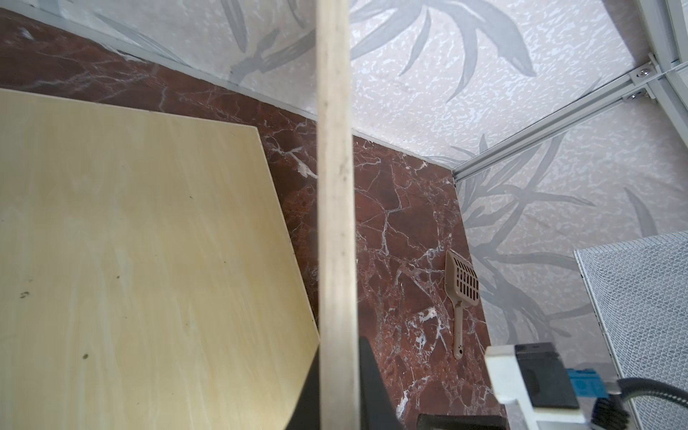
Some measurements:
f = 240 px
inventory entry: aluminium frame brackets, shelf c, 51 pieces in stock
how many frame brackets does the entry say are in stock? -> the entry says there are 51 pieces in stock.
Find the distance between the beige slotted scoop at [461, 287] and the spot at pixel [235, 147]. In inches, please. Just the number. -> 19.0
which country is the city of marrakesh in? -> morocco
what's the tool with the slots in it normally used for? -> it's normally used for scooping and sifting, like cleaning clumps out of cat litter.
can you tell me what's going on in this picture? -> a pale wooden stick runs down the middle of the view, over a reddish-brown marble-patterned surface with a light wooden board on the left, a slotted scoop on the right and leaf-patterned walls behind.
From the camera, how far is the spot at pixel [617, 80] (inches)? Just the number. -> 17.4
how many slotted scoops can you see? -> just one
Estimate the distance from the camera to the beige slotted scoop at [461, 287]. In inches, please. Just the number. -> 19.5
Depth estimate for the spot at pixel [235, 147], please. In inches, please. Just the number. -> 13.4
